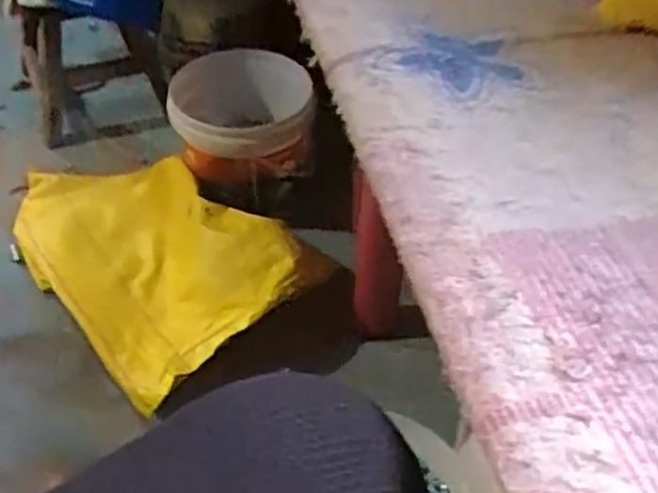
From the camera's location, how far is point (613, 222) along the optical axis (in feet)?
1.197

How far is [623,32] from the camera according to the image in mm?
463

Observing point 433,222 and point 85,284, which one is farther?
point 85,284

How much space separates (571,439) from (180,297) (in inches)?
27.39

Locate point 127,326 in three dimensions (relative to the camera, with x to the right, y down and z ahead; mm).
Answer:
(-253, 101, 885)

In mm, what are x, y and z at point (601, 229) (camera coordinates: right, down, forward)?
(136, -9, 362)

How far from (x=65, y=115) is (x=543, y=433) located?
44.13 inches

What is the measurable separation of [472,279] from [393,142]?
4.33 inches

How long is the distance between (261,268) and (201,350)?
0.124m

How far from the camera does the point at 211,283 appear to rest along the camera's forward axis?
0.878m

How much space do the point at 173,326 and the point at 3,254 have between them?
29.6cm

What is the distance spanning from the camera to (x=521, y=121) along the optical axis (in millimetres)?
435

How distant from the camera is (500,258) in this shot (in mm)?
338

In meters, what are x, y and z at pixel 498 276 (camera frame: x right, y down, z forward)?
(0.077, 0.014, 0.329)

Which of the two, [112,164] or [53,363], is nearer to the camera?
[53,363]

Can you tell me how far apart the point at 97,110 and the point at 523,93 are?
88.4 centimetres

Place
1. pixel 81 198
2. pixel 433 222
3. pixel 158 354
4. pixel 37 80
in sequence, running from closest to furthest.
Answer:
1. pixel 433 222
2. pixel 158 354
3. pixel 81 198
4. pixel 37 80

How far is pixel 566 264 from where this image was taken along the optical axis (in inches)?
13.49

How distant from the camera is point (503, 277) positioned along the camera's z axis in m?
0.327

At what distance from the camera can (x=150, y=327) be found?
0.888 m

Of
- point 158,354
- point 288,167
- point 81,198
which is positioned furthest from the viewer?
point 81,198

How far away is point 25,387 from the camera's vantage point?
0.860m

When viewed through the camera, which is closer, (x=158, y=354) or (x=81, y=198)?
(x=158, y=354)
